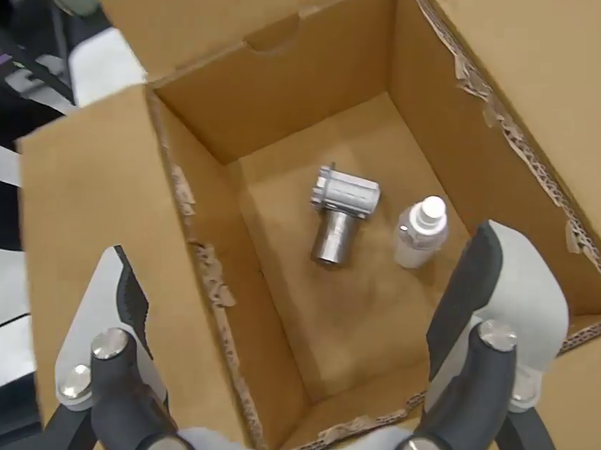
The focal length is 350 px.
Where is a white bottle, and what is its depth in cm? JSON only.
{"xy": [422, 231], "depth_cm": 25.6}
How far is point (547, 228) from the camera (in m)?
0.229
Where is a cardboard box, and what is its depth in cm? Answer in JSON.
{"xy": [502, 73], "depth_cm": 23.1}
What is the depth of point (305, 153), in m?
0.412
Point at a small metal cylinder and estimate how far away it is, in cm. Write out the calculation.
Position in the image: (338, 226)
Edges: (326, 264), (342, 212)
Span in pixels = √((342 − 326)² + (264 − 212)²) = 54 px
Physical span ≈ 5.3 cm
Distance = focal length × physical span / span in pixels = 350 × 5.3 / 54 = 34.4 cm
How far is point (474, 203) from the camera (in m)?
0.318
